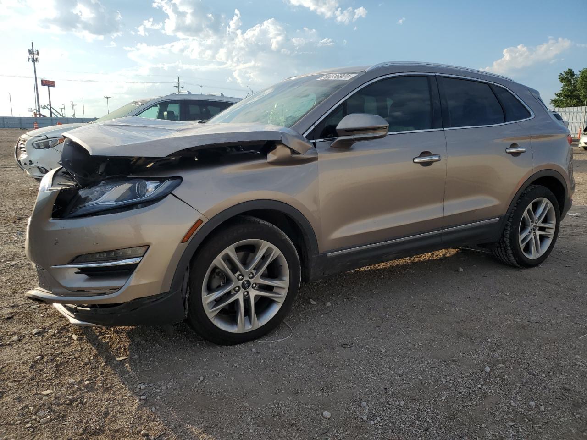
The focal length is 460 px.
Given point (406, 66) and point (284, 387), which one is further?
point (406, 66)

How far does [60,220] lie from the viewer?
2506mm

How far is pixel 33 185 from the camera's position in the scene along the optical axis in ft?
30.8

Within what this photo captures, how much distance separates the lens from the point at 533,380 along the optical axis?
2641 mm

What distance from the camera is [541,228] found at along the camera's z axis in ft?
15.3

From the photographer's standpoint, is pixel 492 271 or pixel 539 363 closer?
pixel 539 363

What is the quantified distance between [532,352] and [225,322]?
198cm

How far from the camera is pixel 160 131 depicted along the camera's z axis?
298 cm

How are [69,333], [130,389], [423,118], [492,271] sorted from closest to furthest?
1. [130,389]
2. [69,333]
3. [423,118]
4. [492,271]

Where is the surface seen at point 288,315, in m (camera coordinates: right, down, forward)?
(-0.04, 0.72, 3.45)

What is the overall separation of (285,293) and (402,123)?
5.42 ft

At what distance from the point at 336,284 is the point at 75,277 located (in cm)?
227

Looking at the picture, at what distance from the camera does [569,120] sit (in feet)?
100.0

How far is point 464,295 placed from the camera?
3.94m

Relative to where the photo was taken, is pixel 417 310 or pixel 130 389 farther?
pixel 417 310

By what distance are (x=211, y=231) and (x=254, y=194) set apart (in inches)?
14.0

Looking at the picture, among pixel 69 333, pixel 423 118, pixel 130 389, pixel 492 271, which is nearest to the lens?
pixel 130 389

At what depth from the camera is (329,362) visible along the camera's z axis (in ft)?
9.29

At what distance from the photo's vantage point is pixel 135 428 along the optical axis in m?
2.22

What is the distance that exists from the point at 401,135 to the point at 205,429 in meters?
2.48

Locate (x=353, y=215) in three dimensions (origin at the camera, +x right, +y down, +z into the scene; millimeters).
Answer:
(436, -35, 3326)

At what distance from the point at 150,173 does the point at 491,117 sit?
10.2 ft

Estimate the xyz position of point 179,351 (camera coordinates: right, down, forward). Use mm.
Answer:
(-727, 838, 2934)
